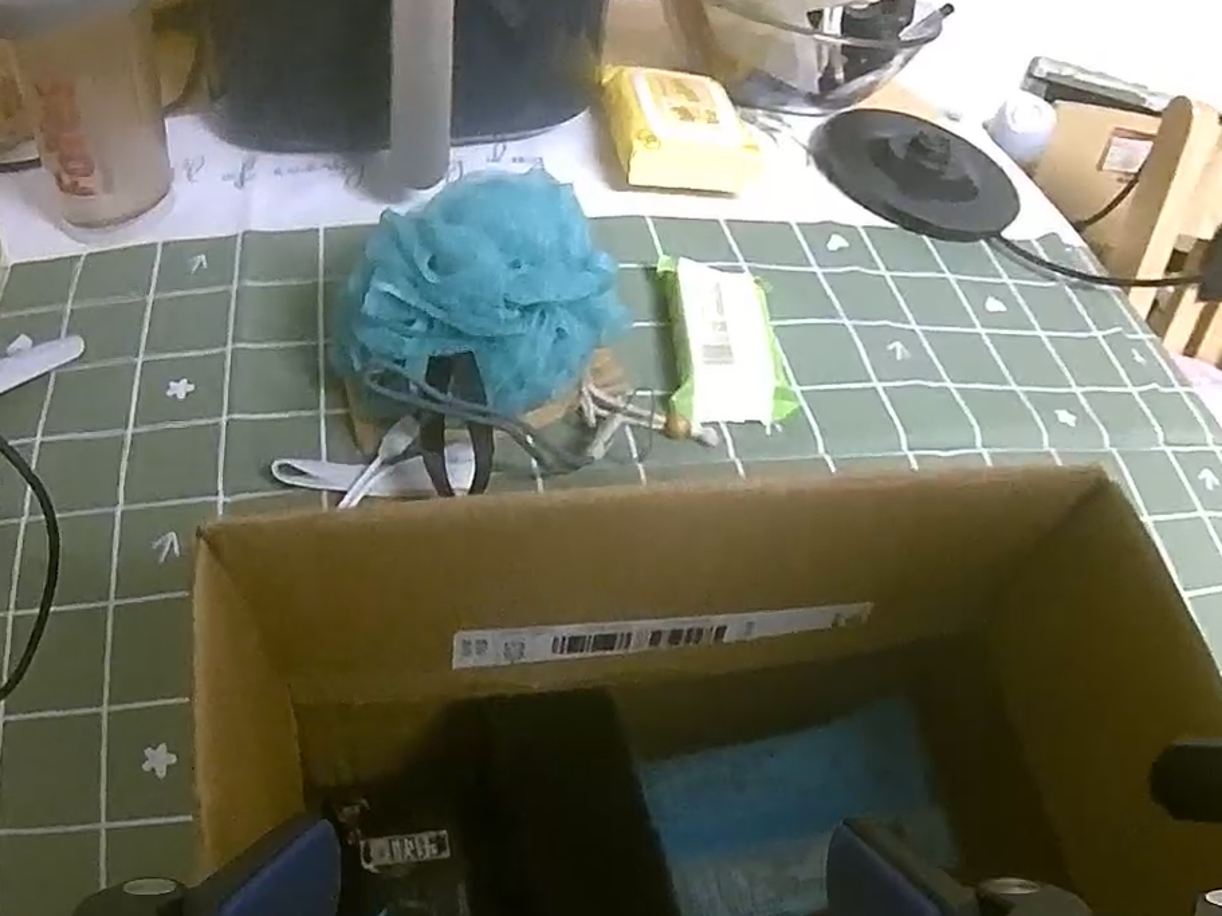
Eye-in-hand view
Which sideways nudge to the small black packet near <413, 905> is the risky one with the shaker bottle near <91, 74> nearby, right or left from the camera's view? left
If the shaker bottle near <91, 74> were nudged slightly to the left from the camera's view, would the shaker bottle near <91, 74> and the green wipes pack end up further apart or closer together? further apart
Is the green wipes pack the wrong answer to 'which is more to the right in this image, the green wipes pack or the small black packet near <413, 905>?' no
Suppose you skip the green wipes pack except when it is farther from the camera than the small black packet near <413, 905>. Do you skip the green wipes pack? no
